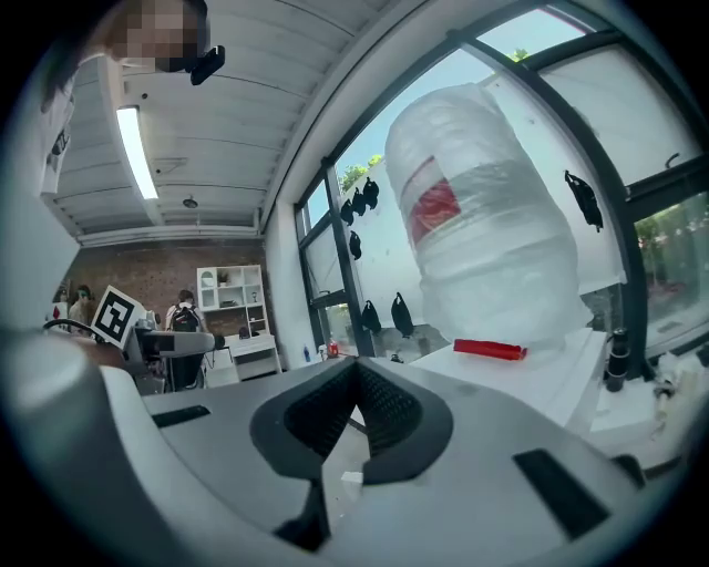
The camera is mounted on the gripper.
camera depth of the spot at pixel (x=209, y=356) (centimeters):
151
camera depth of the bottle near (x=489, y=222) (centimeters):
15
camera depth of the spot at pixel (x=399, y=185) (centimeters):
28
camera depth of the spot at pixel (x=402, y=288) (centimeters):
113
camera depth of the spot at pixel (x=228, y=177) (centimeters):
177
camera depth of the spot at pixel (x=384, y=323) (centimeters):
128
